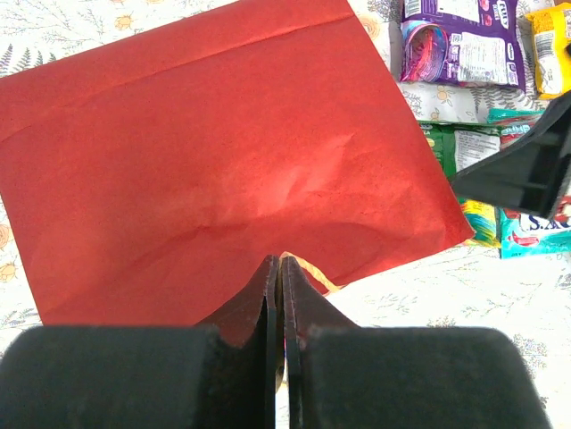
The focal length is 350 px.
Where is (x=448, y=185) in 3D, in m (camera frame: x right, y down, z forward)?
(0.118, -0.025, 0.254)

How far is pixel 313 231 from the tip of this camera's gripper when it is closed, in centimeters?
9.9

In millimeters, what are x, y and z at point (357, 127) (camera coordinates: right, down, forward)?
(55, -72, 271)

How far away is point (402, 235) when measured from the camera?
237 mm

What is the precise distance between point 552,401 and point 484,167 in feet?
0.976

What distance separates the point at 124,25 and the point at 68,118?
19.7 cm

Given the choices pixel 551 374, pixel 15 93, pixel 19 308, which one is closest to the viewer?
pixel 15 93

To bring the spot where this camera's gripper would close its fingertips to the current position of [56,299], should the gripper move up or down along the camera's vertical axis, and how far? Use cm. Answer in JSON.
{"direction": "down", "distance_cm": 3.7}

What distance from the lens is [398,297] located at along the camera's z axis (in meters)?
0.388

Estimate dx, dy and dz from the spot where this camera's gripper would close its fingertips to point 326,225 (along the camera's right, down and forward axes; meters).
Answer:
(0.032, -0.014, 0.098)

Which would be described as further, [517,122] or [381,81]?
[517,122]

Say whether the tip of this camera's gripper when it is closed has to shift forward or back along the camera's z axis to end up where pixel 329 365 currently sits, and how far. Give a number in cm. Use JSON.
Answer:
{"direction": "back", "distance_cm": 11.7}

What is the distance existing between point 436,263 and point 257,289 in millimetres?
347

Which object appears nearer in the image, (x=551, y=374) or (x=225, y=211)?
(x=225, y=211)

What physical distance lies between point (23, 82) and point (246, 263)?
23.6 cm

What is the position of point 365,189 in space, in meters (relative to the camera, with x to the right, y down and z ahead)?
(0.057, -0.022, 0.255)

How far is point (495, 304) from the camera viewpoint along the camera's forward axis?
398 millimetres

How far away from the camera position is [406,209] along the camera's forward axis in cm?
24.7

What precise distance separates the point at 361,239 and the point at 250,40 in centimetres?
19.0

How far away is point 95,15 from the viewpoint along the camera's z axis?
400 mm

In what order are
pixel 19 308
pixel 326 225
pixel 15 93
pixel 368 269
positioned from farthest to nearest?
1. pixel 19 308
2. pixel 15 93
3. pixel 326 225
4. pixel 368 269

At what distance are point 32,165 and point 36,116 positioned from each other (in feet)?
0.139

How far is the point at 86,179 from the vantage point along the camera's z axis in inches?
10.17

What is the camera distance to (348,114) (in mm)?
275

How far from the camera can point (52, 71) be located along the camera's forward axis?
0.281 meters

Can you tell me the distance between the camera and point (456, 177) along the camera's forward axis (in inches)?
12.15

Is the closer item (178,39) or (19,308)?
(178,39)
